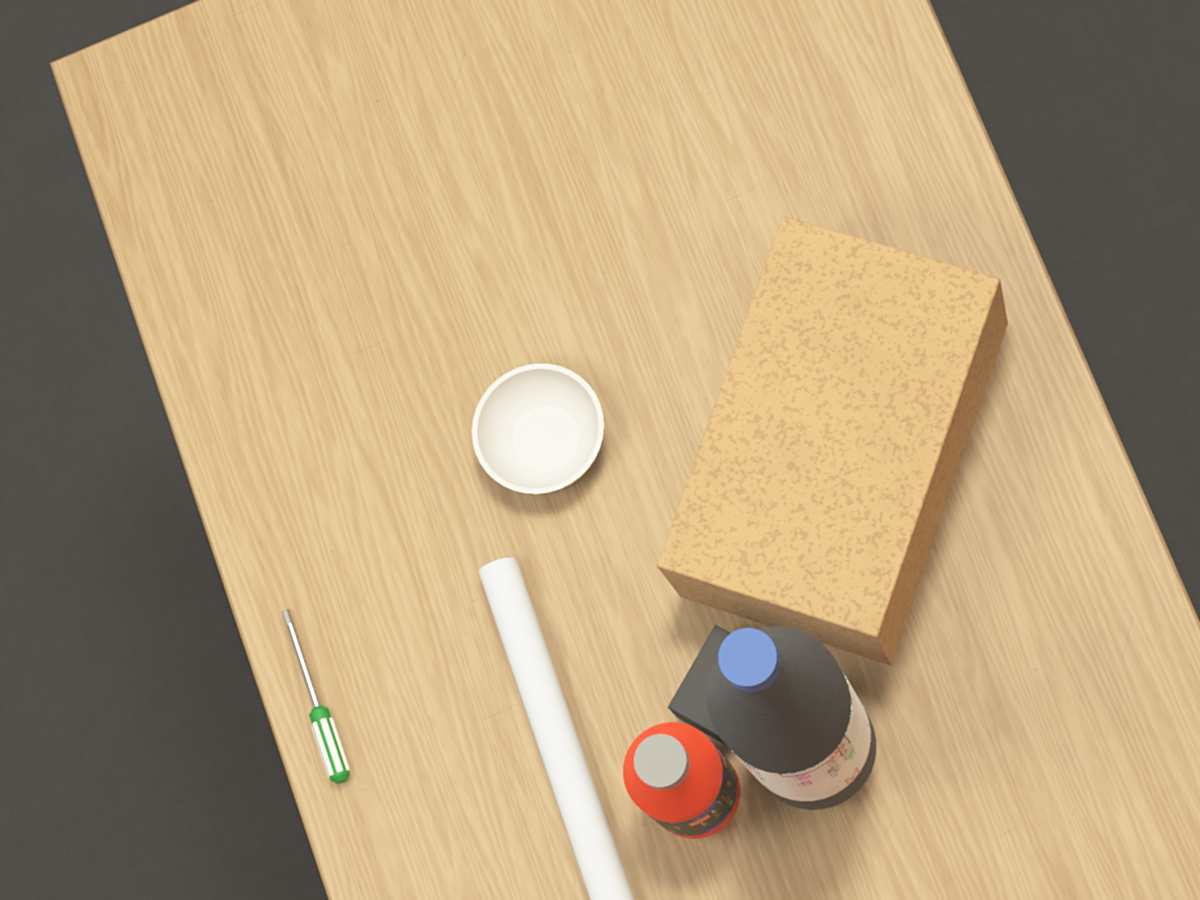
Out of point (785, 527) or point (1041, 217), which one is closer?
point (785, 527)

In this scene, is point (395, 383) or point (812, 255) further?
point (395, 383)

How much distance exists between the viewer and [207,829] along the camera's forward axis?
281.6cm

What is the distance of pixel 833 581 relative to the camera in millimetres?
1774

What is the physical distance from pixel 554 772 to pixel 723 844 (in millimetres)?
110

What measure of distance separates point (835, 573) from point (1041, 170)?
1.14 m

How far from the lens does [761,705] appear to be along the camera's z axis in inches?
63.36

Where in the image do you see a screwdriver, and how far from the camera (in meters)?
(320,716), 1.893 meters

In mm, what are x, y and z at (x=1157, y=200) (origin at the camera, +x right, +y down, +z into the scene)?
(509, -228, 2801)

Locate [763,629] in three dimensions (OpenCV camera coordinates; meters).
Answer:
(0.089, 0.098, 1.676)

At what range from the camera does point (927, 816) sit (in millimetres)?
1825

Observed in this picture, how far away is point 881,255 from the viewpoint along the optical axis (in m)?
1.82

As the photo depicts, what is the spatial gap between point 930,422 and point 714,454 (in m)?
0.13

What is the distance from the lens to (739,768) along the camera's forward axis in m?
1.85

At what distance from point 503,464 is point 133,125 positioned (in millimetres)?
354

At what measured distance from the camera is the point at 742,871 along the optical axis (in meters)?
1.84

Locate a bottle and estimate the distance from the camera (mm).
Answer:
[681, 780], 1734 mm

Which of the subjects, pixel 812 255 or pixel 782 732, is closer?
pixel 782 732

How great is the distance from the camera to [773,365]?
5.947 feet
